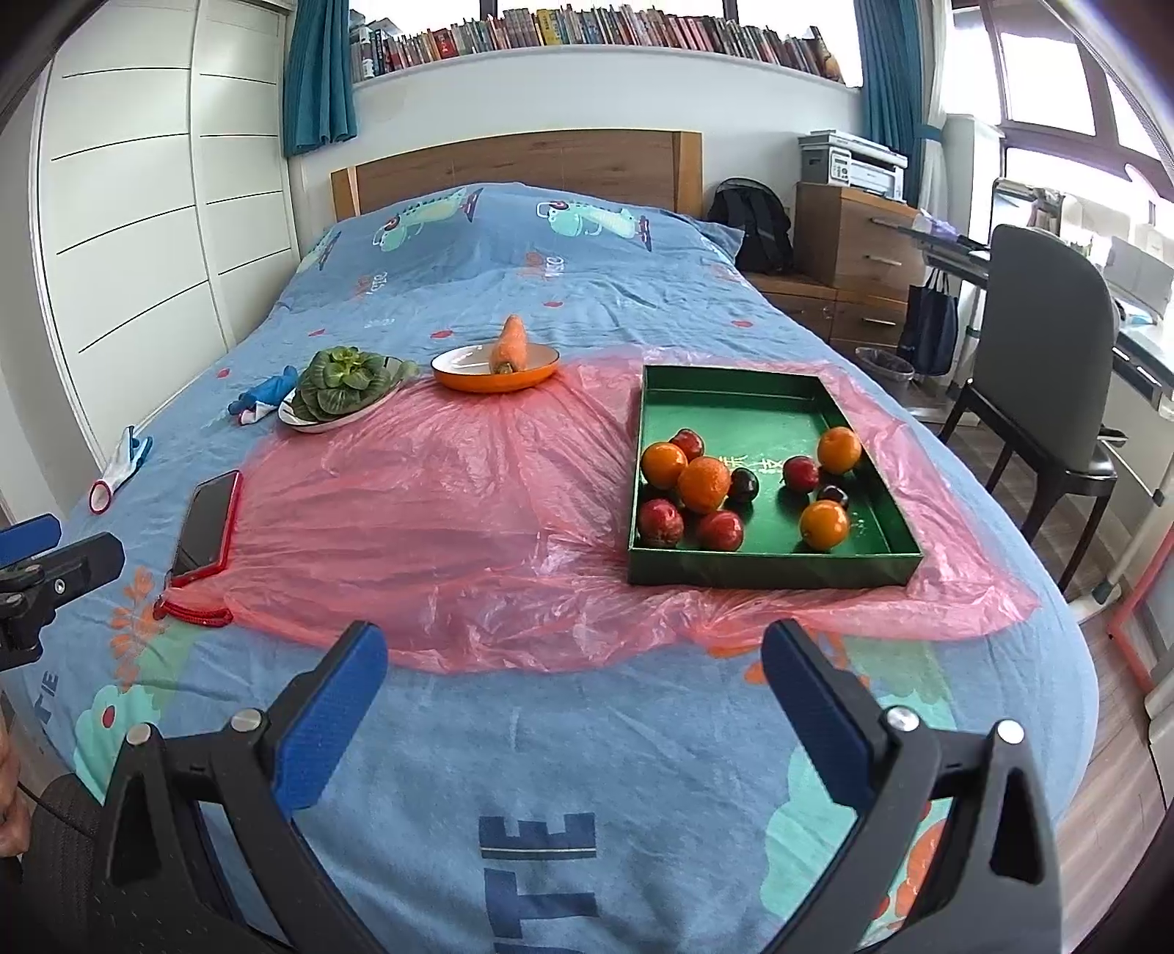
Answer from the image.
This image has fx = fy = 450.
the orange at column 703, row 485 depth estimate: 13 in
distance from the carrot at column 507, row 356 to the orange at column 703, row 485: 13 in
